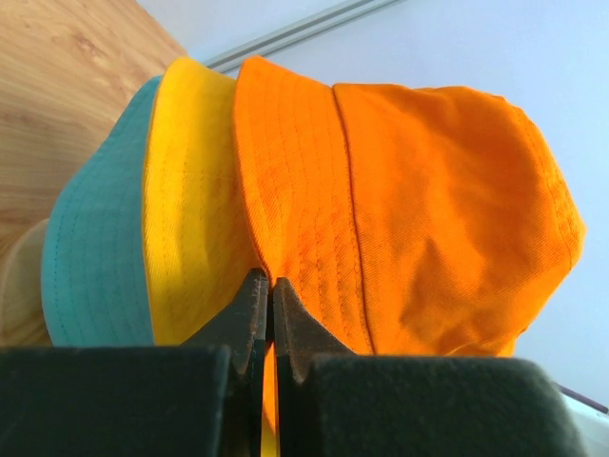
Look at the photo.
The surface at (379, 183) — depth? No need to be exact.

166 mm

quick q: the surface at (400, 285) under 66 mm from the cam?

no

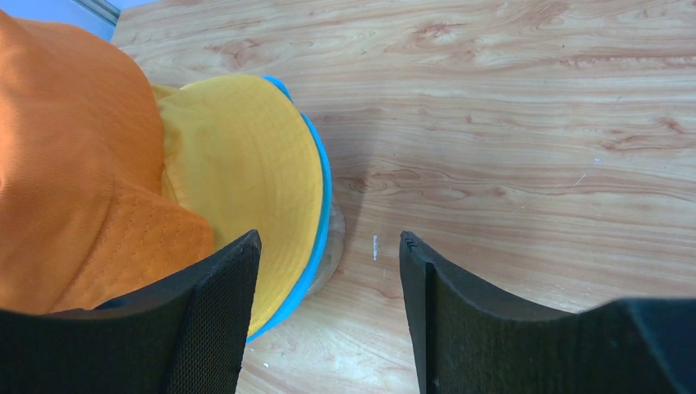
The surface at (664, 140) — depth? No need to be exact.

287 mm

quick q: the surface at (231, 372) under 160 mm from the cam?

yes

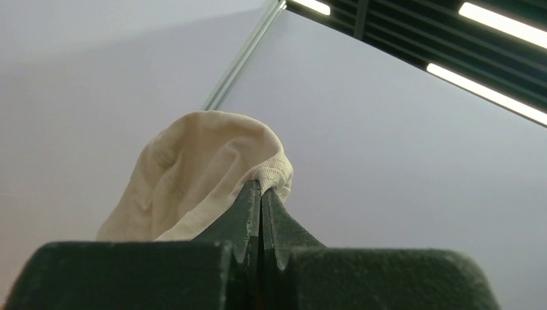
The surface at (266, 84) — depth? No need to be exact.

895 mm

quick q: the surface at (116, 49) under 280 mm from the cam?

no

